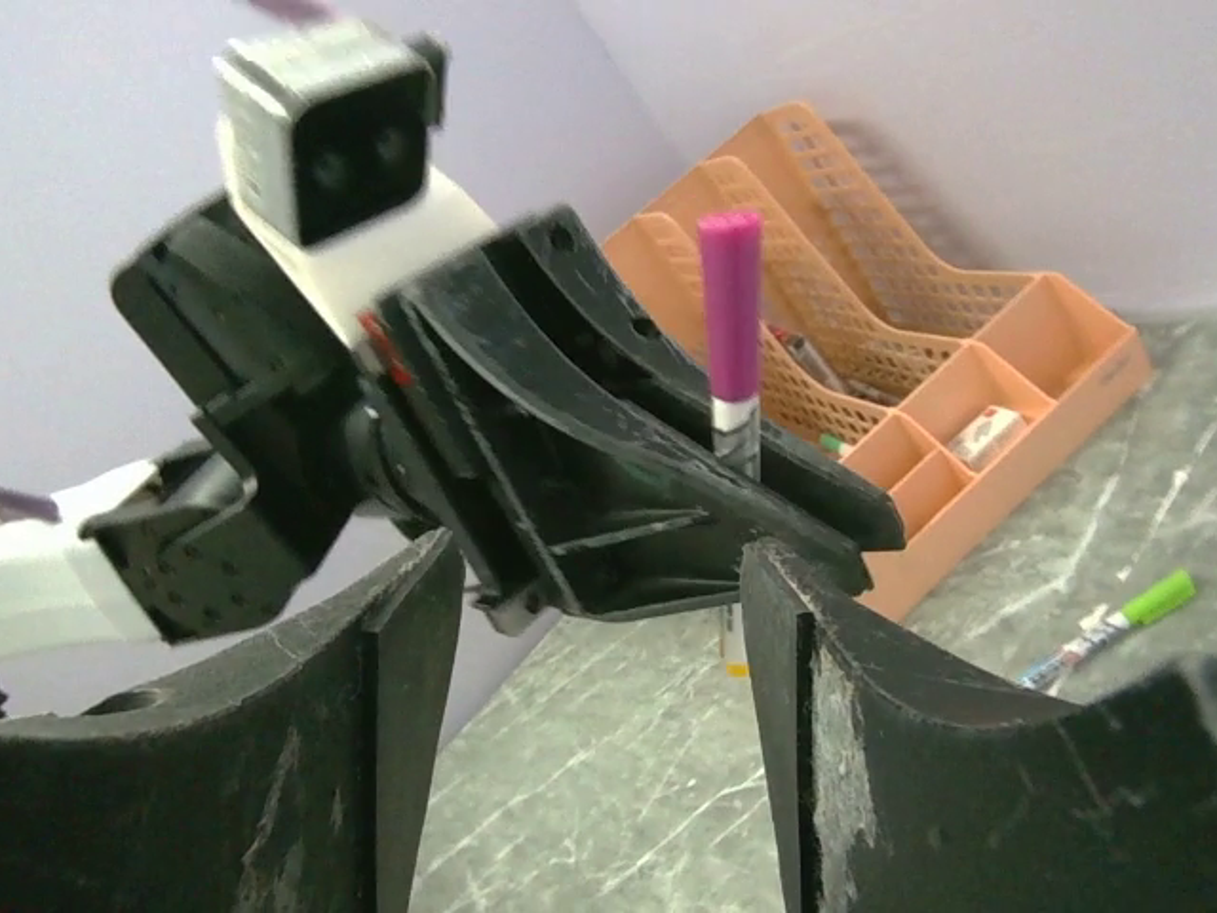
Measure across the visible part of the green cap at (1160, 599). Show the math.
Real span: about 4.0 cm
Endpoints: (1130, 620), (1191, 579)
Apparent span = sqrt((1191 - 1130)^2 + (620 - 579)^2) = 73 px
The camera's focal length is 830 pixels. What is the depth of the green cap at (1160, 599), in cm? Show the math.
Distance from the camera = focal length * real span / apparent span = 830 * 4.0 / 73 = 45.5 cm
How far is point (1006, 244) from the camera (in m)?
0.732
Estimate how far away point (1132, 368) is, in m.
0.593
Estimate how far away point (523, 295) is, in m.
0.214
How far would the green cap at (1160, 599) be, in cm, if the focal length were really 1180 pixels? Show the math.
Distance from the camera = focal length * real span / apparent span = 1180 * 4.0 / 73 = 64.7 cm
